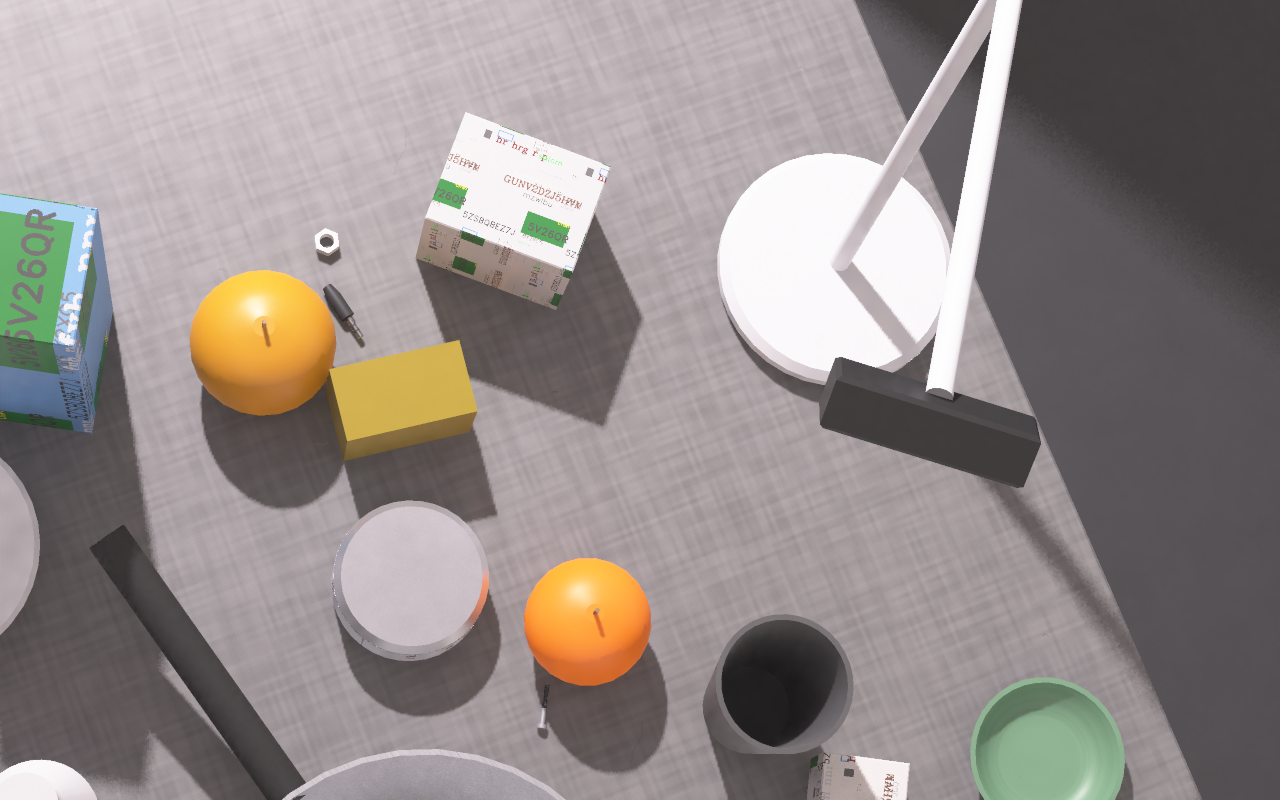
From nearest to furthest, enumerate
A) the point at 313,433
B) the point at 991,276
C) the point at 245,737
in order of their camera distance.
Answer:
1. the point at 245,737
2. the point at 313,433
3. the point at 991,276

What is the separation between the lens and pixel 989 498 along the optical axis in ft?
5.288

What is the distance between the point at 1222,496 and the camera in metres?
2.490

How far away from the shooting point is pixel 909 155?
1.480 m

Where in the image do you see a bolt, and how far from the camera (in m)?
(544,708), 1.543 m

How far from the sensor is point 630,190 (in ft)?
5.323

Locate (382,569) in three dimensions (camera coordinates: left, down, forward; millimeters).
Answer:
(140, 92, 1517)

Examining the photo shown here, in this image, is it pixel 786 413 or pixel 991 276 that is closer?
pixel 786 413

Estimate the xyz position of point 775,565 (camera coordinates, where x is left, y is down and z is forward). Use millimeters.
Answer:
(-77, 94, 1585)

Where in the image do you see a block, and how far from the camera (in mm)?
[401,400], 1520 mm

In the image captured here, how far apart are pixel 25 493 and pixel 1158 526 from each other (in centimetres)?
125.3

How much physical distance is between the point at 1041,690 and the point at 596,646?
264 mm

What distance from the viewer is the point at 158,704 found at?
151.8cm

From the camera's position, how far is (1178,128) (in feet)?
8.411

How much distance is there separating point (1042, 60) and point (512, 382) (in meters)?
1.110

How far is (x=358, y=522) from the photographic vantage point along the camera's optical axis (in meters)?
1.524

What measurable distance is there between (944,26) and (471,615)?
1191mm

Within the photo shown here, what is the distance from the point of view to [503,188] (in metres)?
1.527
